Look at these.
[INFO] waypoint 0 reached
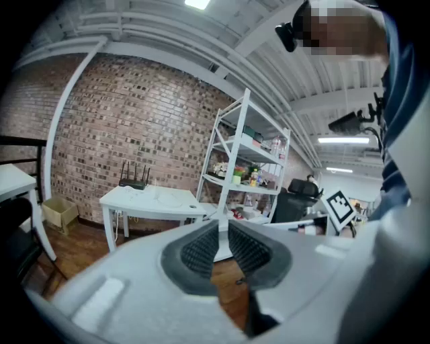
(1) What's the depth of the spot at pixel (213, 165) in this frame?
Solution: Around 1.449 m.
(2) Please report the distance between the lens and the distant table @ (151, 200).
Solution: Around 0.726 m.
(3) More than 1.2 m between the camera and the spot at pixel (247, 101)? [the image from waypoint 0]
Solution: No.
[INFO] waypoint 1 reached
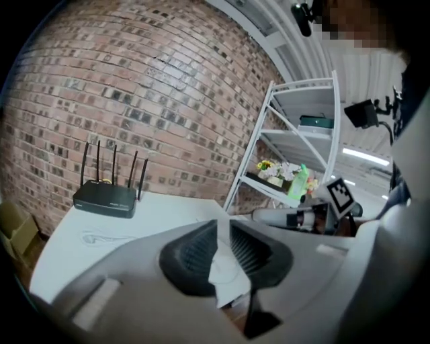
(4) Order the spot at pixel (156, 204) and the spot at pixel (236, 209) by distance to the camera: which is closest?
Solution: The spot at pixel (156, 204).
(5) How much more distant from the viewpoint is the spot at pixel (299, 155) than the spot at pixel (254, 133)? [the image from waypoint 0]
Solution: Around 2.120 m.
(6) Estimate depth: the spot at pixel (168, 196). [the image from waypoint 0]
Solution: Around 0.932 m.
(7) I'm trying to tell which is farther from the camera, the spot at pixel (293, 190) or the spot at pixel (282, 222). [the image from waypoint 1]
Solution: The spot at pixel (293, 190).
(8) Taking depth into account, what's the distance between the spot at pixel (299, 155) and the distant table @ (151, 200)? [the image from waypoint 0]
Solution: Around 4.339 m.
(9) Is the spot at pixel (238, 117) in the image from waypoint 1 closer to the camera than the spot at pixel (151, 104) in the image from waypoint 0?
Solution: Yes.
